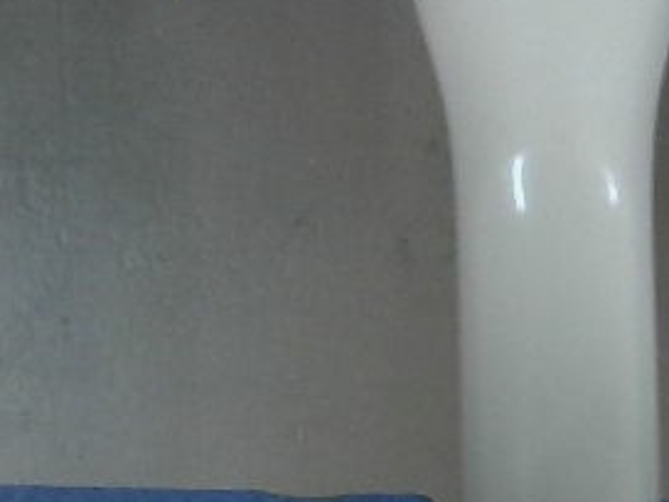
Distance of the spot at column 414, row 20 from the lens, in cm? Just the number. 22.3
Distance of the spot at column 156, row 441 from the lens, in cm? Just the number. 25.3
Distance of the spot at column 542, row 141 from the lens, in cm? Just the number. 12.6
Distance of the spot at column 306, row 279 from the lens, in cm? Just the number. 23.9
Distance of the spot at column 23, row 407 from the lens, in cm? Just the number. 25.4
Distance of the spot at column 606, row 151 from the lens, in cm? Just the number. 12.6
